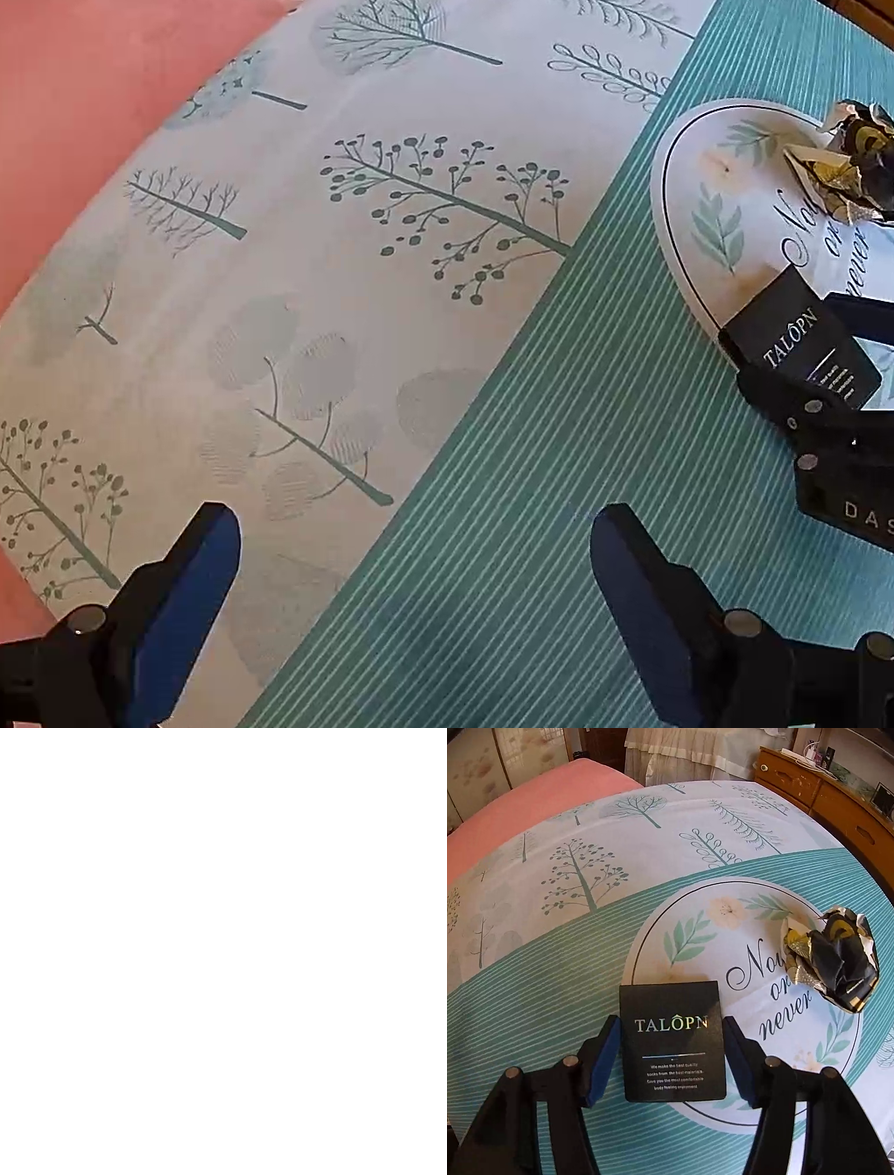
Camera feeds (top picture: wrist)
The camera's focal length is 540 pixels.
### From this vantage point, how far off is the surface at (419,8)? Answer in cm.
29.0

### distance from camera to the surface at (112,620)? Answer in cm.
6.8

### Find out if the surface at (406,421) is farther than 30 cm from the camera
no

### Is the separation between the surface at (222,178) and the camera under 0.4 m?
yes

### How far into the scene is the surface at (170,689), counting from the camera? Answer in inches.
2.7

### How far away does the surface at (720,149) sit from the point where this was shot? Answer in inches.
9.6

